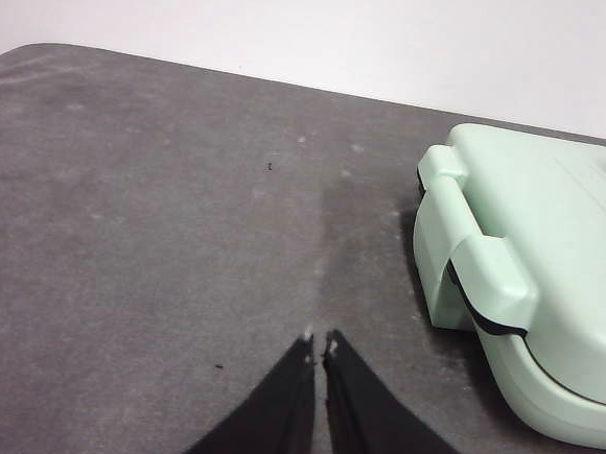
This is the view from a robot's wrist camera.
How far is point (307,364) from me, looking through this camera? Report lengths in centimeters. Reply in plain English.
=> Measured from the camera, point (307,364) is 10.2 centimeters away.
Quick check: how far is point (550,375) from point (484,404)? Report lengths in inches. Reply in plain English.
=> From point (550,375) to point (484,404) it is 2.2 inches.
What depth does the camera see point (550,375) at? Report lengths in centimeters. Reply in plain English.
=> The camera sees point (550,375) at a depth of 21.1 centimeters.
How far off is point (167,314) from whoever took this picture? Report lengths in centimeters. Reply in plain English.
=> The depth of point (167,314) is 27.8 centimeters.
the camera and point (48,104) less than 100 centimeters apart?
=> Yes.
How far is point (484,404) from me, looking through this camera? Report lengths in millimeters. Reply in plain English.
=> The distance from the camera to point (484,404) is 257 millimeters.
